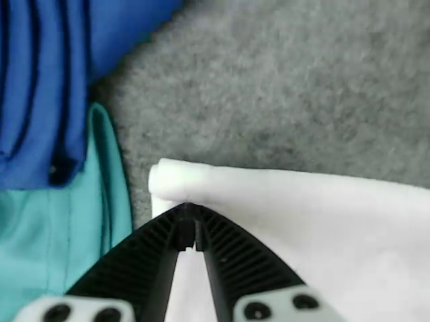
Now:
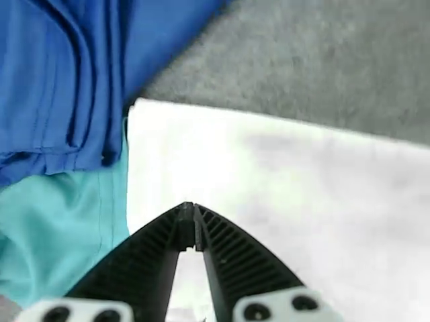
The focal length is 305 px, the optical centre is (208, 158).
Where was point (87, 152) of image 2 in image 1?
[23, 164]
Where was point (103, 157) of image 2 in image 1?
[53, 170]
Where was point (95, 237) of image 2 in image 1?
[40, 279]
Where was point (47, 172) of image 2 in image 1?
out of view
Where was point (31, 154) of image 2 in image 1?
out of view
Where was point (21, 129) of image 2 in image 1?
out of view
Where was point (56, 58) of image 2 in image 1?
out of view
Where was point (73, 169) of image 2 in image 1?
[0, 188]
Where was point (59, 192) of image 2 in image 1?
out of view
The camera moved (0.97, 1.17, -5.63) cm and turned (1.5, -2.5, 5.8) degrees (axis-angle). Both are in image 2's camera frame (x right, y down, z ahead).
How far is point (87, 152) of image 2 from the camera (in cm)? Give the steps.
Same point in image 1: (23, 164)
Lens distortion: small
With the camera's turn undone = (23, 164) rotated by (-1.5, 2.5, -5.8) degrees = (42, 189)
Shift in x = 42 - 87 = -45 px
Pixels from centre = 42 - 208 = -166 px
Depth = (focal length * move right - pixels from centre * move ahead) / shift = (305 * 0.97 - (-166) * (-5.63)) / (-45) = (295.85 - 934.58) / (-45) = -638.73 / (-45) = 14.2 cm
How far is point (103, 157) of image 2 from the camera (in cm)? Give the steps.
Same point in image 1: (53, 170)
Lens distortion: small
With the camera's turn undone = (53, 170) rotated by (-1.5, 2.5, -5.8) degrees = (71, 192)
Shift in y = 192 - 157 = 35 px
Pixels from centre = 192 - 158 = 34 px
Depth = (focal length * move down - pixels from centre * move ahead) / shift = (305 * 1.17 - 34 * (-5.63)) / 35 = (356.85 - (-191.42)) / 35 = 548.27 / 35 = 15.7 cm
